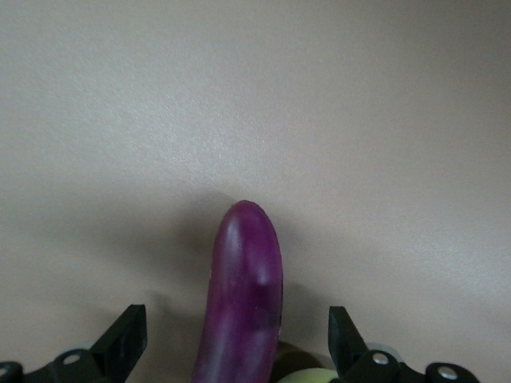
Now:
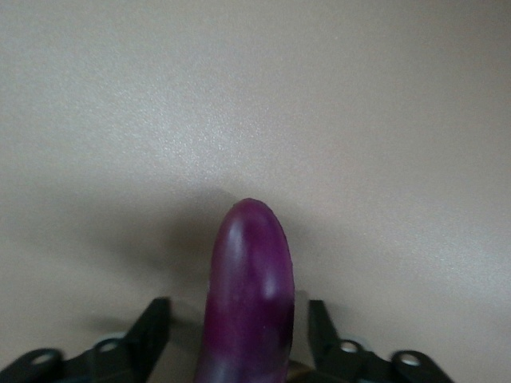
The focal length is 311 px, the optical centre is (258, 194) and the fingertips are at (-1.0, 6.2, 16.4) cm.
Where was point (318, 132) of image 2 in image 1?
[305, 143]
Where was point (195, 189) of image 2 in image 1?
[198, 192]
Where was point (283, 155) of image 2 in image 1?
[275, 163]
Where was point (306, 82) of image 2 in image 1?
[295, 99]
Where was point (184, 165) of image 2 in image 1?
[189, 172]
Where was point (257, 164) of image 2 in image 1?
[252, 171]
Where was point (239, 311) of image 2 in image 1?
[235, 294]
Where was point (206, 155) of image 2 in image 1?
[208, 163]
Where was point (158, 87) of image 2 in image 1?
[167, 105]
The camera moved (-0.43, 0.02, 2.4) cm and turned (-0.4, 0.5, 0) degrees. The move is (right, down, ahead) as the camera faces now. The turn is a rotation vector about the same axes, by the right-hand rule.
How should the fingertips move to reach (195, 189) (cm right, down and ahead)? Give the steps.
Match in image 1: (198, 192)
Lens distortion: small
Without the rotation = (198, 192) rotated by (0.4, -0.5, 0) degrees = (195, 190)
Disparity in y = 190 - 189 = 1 px, too small to triangulate
Depth ≈ 15.2 cm
Right of the camera = (x - centre x) · depth / focal length = (195 - 258) · 15.2 / 311 = -3.1 cm
Down from the camera = (y - centre y) · depth / focal length = (189 - 194) · 15.2 / 311 = -0.2 cm
From the fingertips = (right, down, depth) - fingertips = (-3.1, -0.2, 15.2) - (-1.0, 6.2, 16.4) = (-2.1, -6.4, -1.2) cm
Would closing now pinch that exact spot? no
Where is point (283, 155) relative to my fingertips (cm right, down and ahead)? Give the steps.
Match in image 1: (275, 163)
Lens distortion: small
Without the rotation = (275, 163) rotated by (0.4, -0.5, 0) degrees = (272, 161)
Disparity in x = 272 - 283 = -11 px
Pixels from centre = 272 - 258 = 14 px
Depth = (focal length · move right - pixels from centre · move ahead) / disparity = (311 · (-0.43) - 14 · 2.4) / (-11) = (-133.73 - 33.6) / (-11) = -167.33 / (-11) = 15.2 cm
Right of the camera = (x - centre x) · depth / focal length = (283 - 258) · 15.2 / 311 = 1.2 cm
Down from the camera = (y - centre y) · depth / focal length = (155 - 194) · 15.2 / 311 = -1.9 cm
From the fingertips = (right, down, depth) - fingertips = (1.2, -1.9, 15.2) - (-1.0, 6.2, 16.4) = (2.2, -8.1, -1.2) cm
Would closing now pinch that exact spot? no
